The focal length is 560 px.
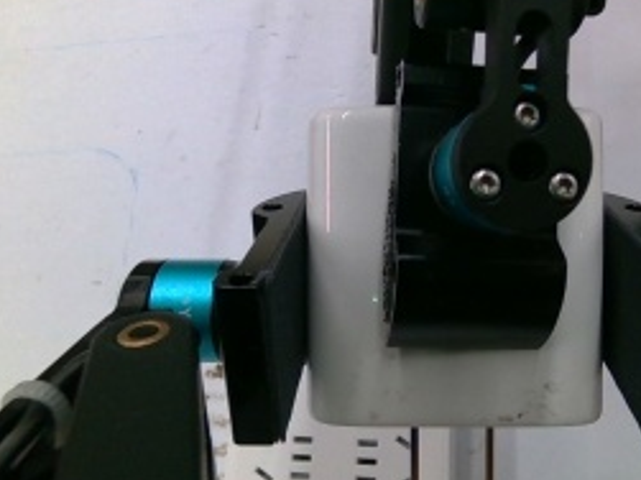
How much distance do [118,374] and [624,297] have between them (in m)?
0.071

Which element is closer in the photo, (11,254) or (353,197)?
(353,197)

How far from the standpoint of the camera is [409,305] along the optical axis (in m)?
0.079

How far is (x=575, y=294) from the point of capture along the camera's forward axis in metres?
0.083

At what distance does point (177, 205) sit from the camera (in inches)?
11.73

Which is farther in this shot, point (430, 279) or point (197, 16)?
point (197, 16)

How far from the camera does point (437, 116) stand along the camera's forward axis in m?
0.085

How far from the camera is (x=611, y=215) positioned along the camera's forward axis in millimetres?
85

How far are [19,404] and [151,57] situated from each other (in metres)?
0.297

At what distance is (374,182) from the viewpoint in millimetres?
87

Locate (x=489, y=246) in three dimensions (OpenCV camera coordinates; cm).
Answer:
(2.4, 0.1, 7.7)

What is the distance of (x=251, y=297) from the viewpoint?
0.073 metres

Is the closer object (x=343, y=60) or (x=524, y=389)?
(x=524, y=389)

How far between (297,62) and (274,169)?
6.4 centimetres

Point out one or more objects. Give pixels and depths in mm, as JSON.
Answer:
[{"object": "white charger block", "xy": [351, 305], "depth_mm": 87}]

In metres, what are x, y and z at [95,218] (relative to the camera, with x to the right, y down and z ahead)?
(-0.116, -0.012, 0.310)

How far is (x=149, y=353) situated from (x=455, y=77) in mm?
61

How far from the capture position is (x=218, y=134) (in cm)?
30.4
